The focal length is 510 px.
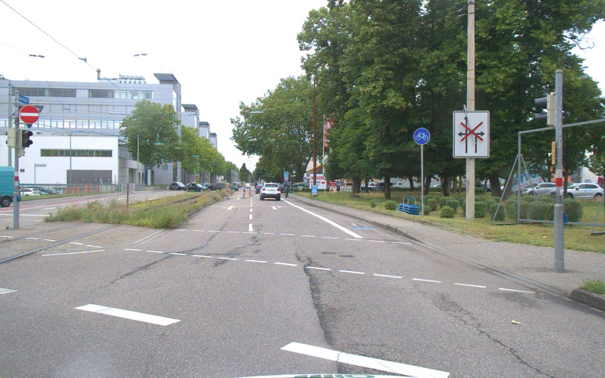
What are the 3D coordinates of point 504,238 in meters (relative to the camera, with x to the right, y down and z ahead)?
(4.65, 1.19, 12.04)

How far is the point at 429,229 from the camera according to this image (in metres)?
15.0

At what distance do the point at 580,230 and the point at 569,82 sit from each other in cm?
2093

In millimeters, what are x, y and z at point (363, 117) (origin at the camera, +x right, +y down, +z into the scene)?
(4542, -5293, 41309)

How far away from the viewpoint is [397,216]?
777 inches

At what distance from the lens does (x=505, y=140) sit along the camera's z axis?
3579 cm

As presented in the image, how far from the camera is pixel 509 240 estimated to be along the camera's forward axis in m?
11.7

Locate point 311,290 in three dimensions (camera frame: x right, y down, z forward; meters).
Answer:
(0.05, 1.37, 7.01)

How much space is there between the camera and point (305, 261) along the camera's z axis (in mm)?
9627

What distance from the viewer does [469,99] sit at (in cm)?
3748

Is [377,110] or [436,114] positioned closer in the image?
[377,110]

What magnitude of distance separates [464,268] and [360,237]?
15.9ft

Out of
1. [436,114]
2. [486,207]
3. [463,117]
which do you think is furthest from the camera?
[436,114]

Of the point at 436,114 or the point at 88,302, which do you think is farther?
the point at 436,114

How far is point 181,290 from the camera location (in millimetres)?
6955

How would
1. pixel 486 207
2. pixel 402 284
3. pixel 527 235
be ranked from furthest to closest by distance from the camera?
pixel 486 207 → pixel 527 235 → pixel 402 284

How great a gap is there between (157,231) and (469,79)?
2911 cm

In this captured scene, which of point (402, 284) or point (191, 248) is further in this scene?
point (191, 248)

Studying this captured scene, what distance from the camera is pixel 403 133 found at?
38.9 m

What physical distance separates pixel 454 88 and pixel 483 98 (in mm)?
3562

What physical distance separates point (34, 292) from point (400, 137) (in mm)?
33697

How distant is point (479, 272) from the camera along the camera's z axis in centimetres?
882

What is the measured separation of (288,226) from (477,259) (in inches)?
294
